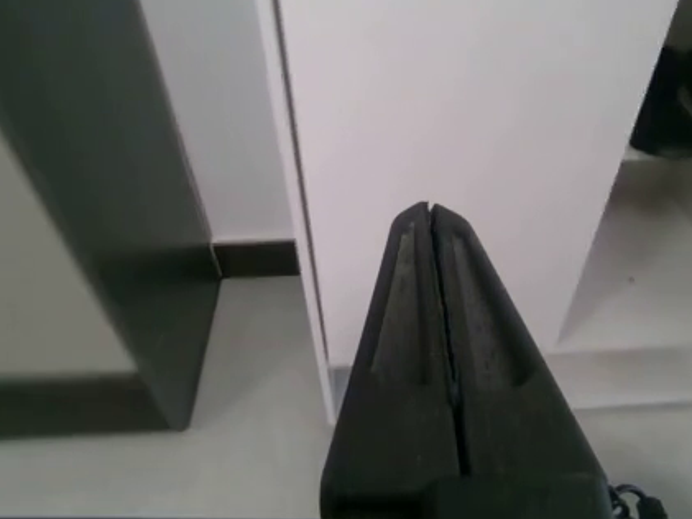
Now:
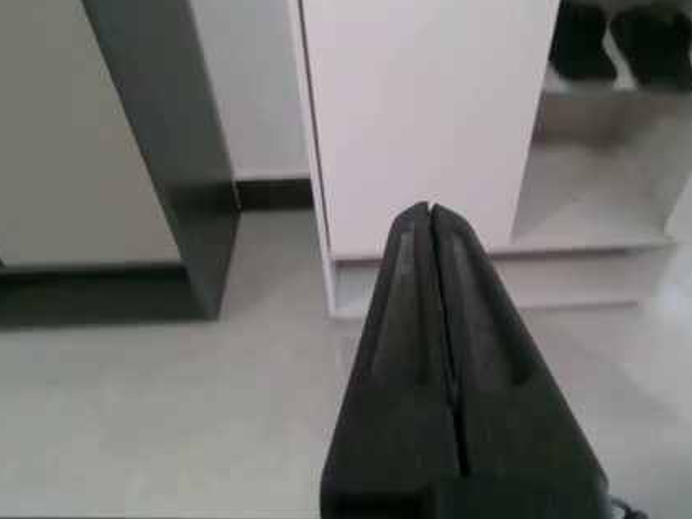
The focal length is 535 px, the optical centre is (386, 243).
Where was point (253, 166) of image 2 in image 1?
[235, 228]
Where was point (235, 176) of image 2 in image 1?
[213, 239]
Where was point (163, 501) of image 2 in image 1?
out of view
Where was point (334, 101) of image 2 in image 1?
[334, 188]
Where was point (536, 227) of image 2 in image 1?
[589, 319]
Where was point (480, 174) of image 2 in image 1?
[526, 272]
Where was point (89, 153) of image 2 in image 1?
[2, 253]
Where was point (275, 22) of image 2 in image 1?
[259, 60]
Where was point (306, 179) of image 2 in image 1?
[291, 242]
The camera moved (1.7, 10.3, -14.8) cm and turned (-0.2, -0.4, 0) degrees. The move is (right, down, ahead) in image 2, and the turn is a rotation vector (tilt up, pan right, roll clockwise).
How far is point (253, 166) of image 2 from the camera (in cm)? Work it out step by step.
In image 1: (235, 228)
Lens distortion: small
Corrected for the turn = (235, 228) rotated by (0.2, 0.4, 0) degrees = (239, 226)
Disparity in y = 226 - 166 = 60 px
Pixels from centre = 226 - 243 = -17 px
Depth = (focal length * move down - pixels from centre * move ahead) / disparity = (535 * 10.3 - (-17) * (-14.8)) / 60 = (5510.5 - 251.6) / 60 = 5258.9 / 60 = 87.6 cm
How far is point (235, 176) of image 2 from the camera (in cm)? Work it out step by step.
In image 1: (213, 239)
Lens distortion: small
Corrected for the turn = (213, 239) rotated by (0.2, 0.4, 0) degrees = (217, 237)
Disparity in y = 237 - 176 = 61 px
Pixels from centre = 237 - 243 = -6 px
Depth = (focal length * move down - pixels from centre * move ahead) / disparity = (535 * 10.3 - (-6) * (-14.8)) / 61 = (5510.5 - 88.8) / 61 = 5421.7 / 61 = 88.9 cm
